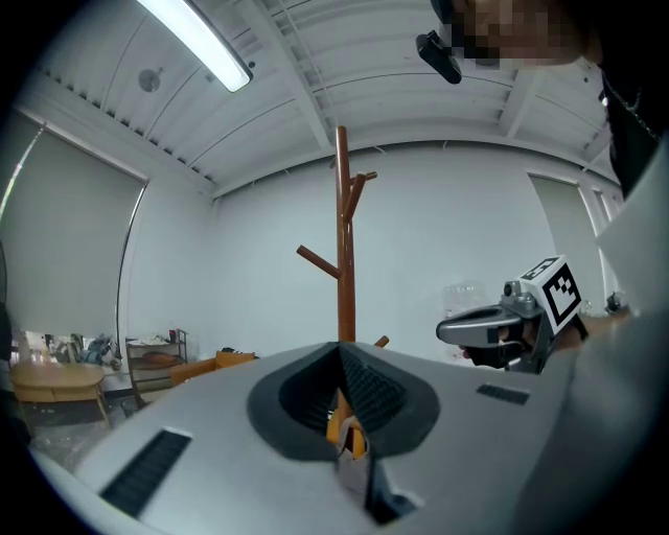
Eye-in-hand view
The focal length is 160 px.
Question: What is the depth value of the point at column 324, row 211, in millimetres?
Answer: ~1450 mm

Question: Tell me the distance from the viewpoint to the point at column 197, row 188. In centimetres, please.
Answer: ~165.4 cm

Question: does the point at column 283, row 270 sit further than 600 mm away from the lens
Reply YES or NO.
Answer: YES

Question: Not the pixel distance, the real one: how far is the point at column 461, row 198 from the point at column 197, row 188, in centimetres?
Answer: ~315.4 cm

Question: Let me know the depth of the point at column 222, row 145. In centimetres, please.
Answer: ~130.1 cm

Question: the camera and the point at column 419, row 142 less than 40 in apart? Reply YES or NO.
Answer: NO

